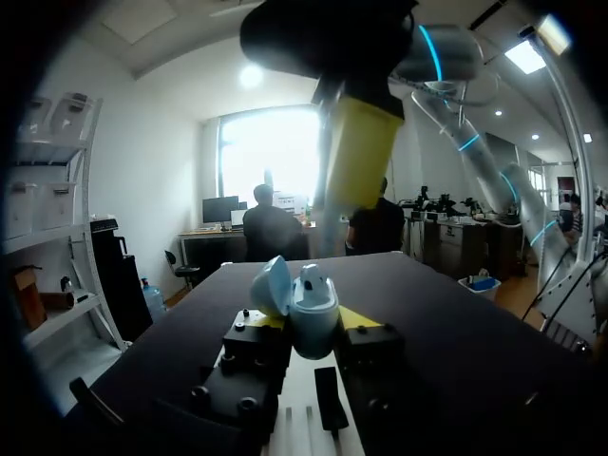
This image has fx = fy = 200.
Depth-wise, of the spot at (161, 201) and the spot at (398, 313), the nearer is the spot at (398, 313).
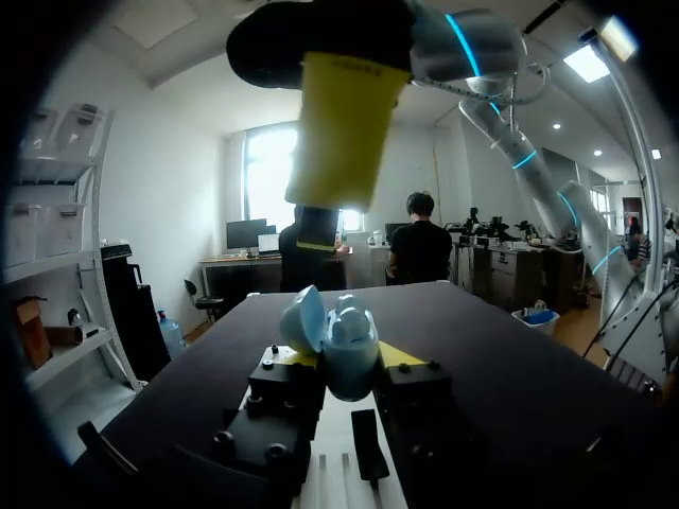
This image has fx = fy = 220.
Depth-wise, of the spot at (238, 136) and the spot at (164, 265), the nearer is the spot at (164, 265).
